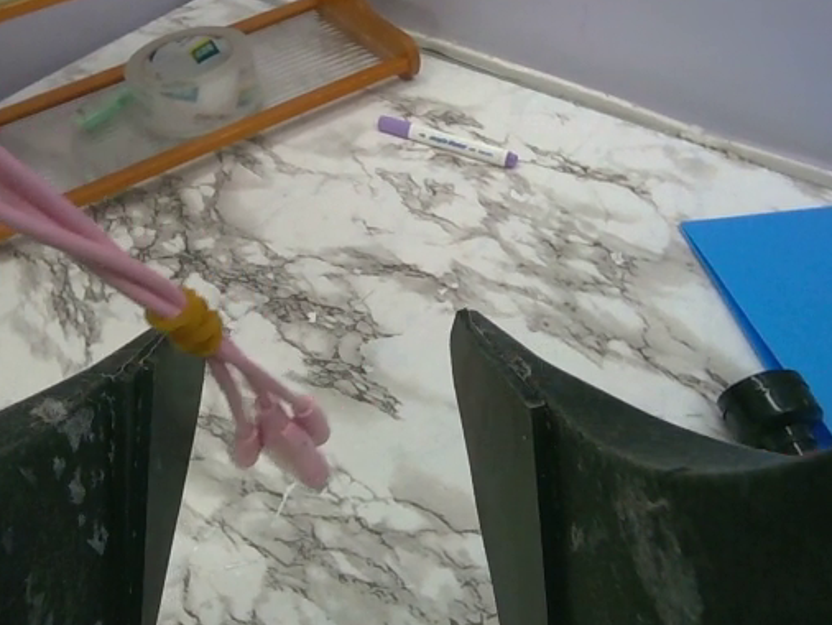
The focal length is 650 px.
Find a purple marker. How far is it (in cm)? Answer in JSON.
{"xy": [426, 135], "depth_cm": 53.3}
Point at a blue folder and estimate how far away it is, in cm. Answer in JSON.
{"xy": [788, 270], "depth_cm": 39.5}
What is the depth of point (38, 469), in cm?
7.5
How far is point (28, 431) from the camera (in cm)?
8.1
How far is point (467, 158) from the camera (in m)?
0.52
